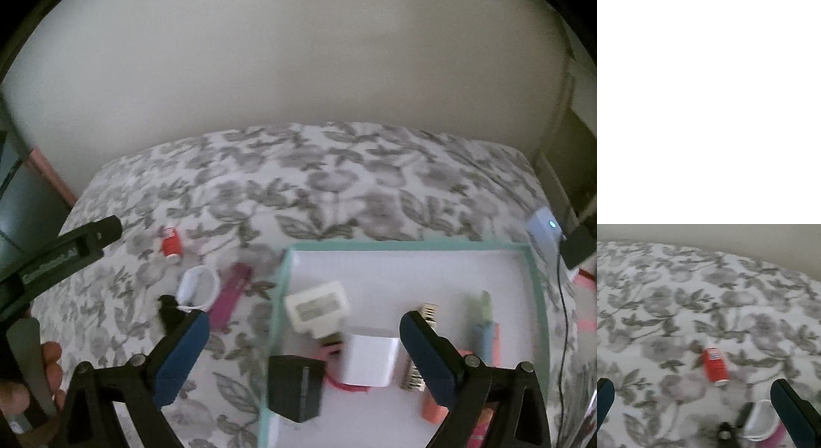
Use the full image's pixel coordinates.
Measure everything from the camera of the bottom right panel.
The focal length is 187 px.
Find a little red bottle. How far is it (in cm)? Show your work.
Position in the image: (716, 366)
Edge pixels: (704, 369), (725, 363)
Apparent span = sqrt((725 - 704)^2 + (369 - 363)^2) = 22 px
Real span: about 3.1 cm
Depth = focal length * real span / apparent span = 187 * 3.1 / 22 = 26.4 cm
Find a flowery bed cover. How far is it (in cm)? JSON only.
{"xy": [662, 307], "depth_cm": 35.2}
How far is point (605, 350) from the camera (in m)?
0.306
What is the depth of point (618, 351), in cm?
30.3
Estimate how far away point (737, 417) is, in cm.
22.3
